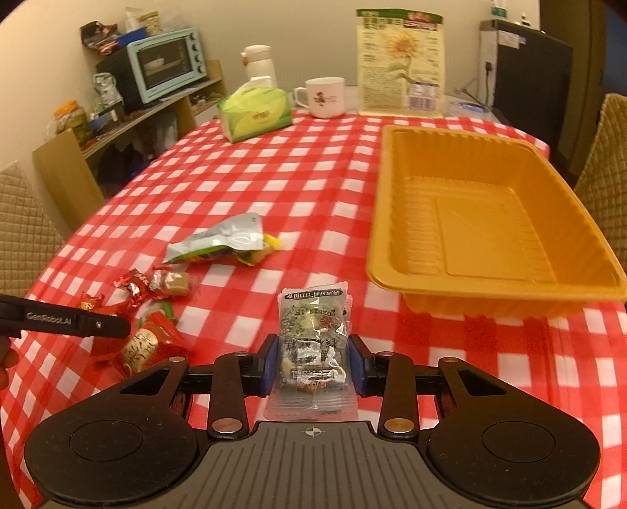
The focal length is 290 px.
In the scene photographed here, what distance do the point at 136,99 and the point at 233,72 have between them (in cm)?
53.4

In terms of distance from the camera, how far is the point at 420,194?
0.335 meters

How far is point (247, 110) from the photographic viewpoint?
498 millimetres

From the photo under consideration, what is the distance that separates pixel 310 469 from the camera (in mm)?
45

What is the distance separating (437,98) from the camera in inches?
20.27

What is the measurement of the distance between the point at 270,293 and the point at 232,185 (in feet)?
0.737

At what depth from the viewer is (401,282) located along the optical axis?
16.8 cm

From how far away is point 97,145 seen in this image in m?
0.707

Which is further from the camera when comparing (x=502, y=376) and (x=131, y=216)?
(x=131, y=216)

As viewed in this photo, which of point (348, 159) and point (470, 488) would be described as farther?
point (348, 159)

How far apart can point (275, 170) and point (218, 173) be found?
101 mm

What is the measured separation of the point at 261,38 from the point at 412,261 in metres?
1.370

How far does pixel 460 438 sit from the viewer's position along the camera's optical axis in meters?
0.049

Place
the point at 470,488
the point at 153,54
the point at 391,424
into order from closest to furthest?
the point at 470,488 < the point at 391,424 < the point at 153,54

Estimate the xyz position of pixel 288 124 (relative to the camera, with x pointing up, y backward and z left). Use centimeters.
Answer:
(30.3, -55.5, 5.0)

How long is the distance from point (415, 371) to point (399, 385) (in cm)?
1.5

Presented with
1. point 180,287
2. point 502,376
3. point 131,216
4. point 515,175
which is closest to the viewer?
point 502,376

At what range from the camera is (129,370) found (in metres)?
0.188

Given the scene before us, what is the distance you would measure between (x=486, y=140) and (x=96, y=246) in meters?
0.580

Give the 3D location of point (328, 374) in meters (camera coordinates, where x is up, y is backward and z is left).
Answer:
(-0.047, -0.125, -0.007)

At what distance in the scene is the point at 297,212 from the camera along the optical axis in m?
0.335

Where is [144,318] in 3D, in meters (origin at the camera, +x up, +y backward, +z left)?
(-0.044, -0.236, 0.155)

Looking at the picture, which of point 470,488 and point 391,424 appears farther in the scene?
point 391,424
